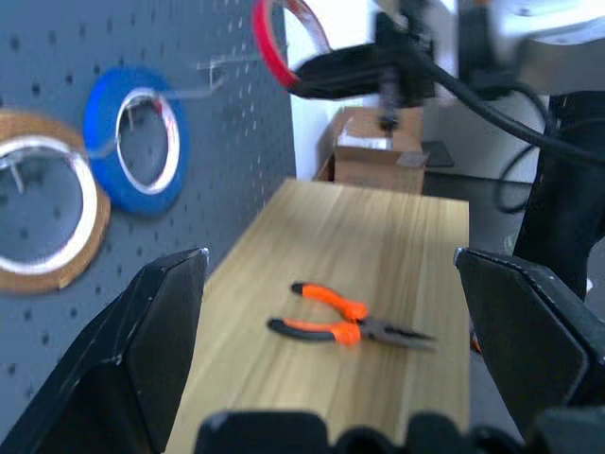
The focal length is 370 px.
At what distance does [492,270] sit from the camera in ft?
0.29

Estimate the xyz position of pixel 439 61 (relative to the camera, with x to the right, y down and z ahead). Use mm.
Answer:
(85, -104, 229)

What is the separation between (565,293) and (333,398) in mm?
289

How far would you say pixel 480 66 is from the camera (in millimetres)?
233

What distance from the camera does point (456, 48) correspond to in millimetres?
230

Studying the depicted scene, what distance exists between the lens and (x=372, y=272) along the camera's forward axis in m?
0.44

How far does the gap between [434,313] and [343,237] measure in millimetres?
153

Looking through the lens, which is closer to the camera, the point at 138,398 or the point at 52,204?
the point at 138,398

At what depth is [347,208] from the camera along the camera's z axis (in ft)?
1.79

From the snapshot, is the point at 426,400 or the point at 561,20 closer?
the point at 561,20

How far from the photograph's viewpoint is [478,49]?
0.754 ft

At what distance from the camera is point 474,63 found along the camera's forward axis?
232 millimetres

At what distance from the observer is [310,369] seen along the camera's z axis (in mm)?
348

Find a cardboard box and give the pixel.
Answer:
[383, 150]

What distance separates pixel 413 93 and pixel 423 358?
243 mm

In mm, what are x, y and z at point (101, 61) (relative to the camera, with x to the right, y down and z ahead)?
(-135, -113, 249)

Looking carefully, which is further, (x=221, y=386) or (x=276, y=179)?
(x=276, y=179)

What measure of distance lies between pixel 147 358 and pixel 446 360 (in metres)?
0.34
